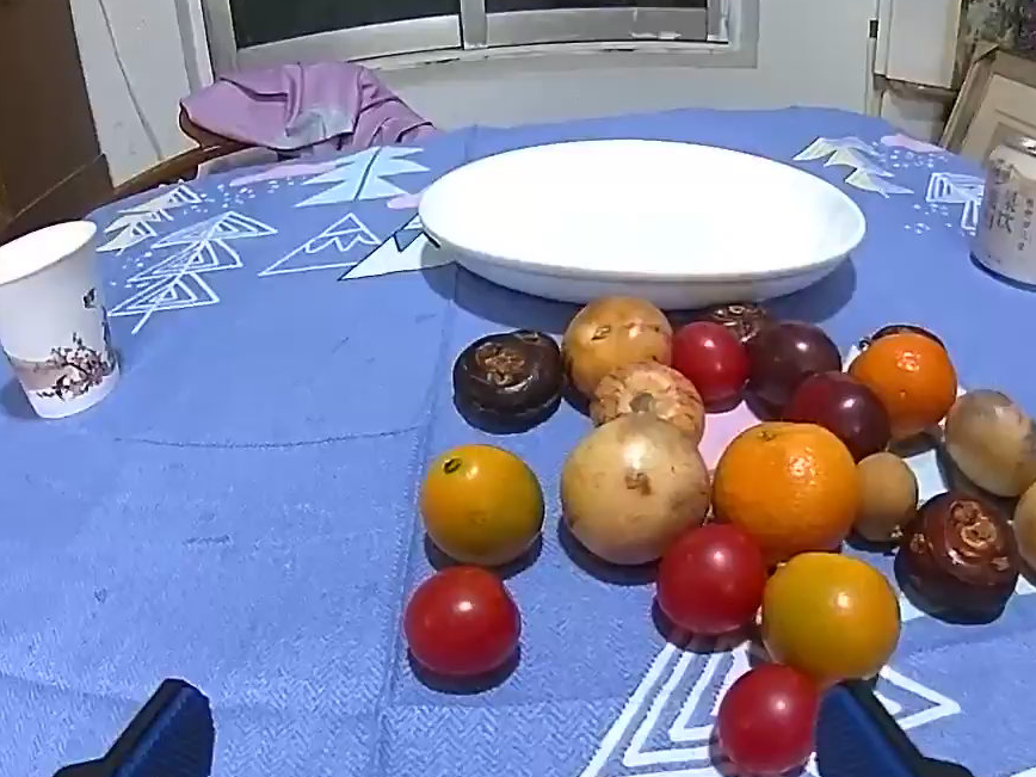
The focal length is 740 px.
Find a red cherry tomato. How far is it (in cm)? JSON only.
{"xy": [711, 578], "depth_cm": 19.3}
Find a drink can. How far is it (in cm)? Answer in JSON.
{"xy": [1023, 227], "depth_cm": 35.6}
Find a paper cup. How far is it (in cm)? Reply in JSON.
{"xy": [35, 287], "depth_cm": 27.8}
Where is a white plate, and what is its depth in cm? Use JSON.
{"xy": [592, 216], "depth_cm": 44.9}
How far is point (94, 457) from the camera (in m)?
0.293
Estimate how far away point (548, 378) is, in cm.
28.2
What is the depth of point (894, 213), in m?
0.473
